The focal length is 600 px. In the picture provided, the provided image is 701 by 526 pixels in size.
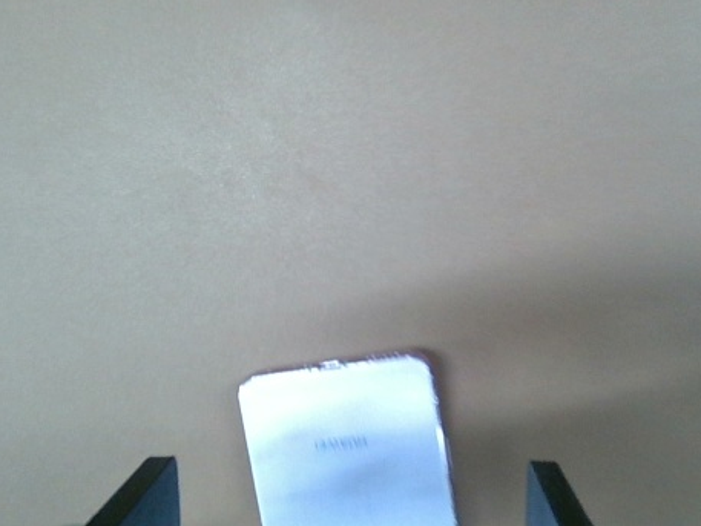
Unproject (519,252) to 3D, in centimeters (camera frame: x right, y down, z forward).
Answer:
(6.7, -0.4, 22.9)

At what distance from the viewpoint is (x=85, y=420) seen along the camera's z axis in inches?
10.06

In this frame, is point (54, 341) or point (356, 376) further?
point (54, 341)

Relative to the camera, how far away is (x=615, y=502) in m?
0.229

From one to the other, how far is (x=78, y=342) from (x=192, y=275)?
0.056 meters

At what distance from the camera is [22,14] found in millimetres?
251

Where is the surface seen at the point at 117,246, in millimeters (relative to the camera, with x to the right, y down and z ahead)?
(-95, -7, 250)

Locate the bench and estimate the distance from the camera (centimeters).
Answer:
(393,103), 23.3 centimeters

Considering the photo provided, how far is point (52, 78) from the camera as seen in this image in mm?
250

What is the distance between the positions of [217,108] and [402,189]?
0.081 m

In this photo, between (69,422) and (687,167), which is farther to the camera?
(69,422)

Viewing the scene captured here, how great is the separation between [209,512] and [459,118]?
7.49 inches

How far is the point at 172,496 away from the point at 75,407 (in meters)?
0.124

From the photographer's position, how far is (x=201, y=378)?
0.814 ft

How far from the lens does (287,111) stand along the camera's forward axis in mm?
239

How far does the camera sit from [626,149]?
222 millimetres

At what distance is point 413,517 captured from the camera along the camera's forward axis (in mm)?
223
